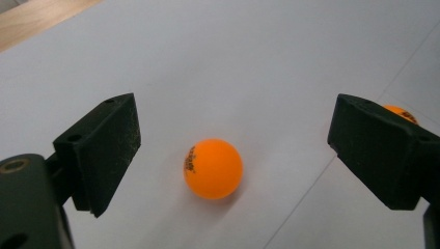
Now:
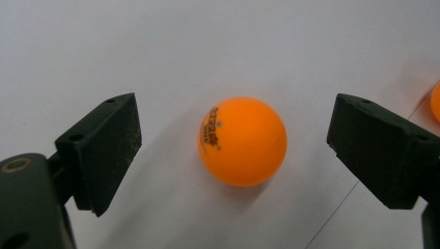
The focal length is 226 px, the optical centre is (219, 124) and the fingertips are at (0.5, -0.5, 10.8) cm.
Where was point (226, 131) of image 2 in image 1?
[200, 160]
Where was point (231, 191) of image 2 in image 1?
[209, 206]
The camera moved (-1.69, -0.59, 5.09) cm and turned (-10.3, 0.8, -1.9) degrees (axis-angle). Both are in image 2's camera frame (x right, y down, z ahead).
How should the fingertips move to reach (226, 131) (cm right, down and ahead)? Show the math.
Match in image 1: (200, 160)
Lens distortion: small
Without the rotation = (200, 160) rotated by (10.3, -0.8, 1.9) degrees = (197, 118)
Disparity in x = 197 - 226 = -29 px
Pixels from centre = 197 - 219 = -22 px
Depth = (focal length * move right - pixels from centre * move ahead) / disparity = (226 * (-1.69) - (-22) * 5.09) / (-29) = (-381.94 - (-111.98)) / (-29) = -269.96 / (-29) = 9.3 cm
Right of the camera = (x - centre x) * depth / focal length = (226 - 219) * 9.3 / 226 = 0.3 cm
Down from the camera = (y - centre y) * depth / focal length = (131 - 124) * 9.3 / 226 = 0.3 cm
From the fingertips = (right, down, depth) - fingertips = (0.3, 0.3, 9.3) - (0.5, -0.5, 10.8) = (-0.2, 0.8, -1.5) cm
Would the fingertips close on that exact spot? yes
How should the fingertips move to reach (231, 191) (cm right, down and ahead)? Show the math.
Match in image 1: (209, 206)
Lens distortion: small
Without the rotation = (209, 206) rotated by (10.3, -0.8, 1.9) degrees = (204, 162)
Disparity in y = 162 - 191 = -29 px
Pixels from centre = 162 - 124 = 38 px
Depth = (focal length * move down - pixels from centre * move ahead) / disparity = (226 * (-0.59) - 38 * 5.09) / (-29) = (-133.34 - 193.42) / (-29) = -326.76 / (-29) = 11.3 cm
Right of the camera = (x - centre x) * depth / focal length = (231 - 219) * 11.3 / 226 = 0.6 cm
Down from the camera = (y - centre y) * depth / focal length = (191 - 124) * 11.3 / 226 = 3.4 cm
From the fingertips = (right, down, depth) - fingertips = (0.6, 3.4, 11.3) - (0.5, -0.5, 10.8) = (0.1, 3.9, 0.5) cm
Would the fingertips close on that exact spot? no
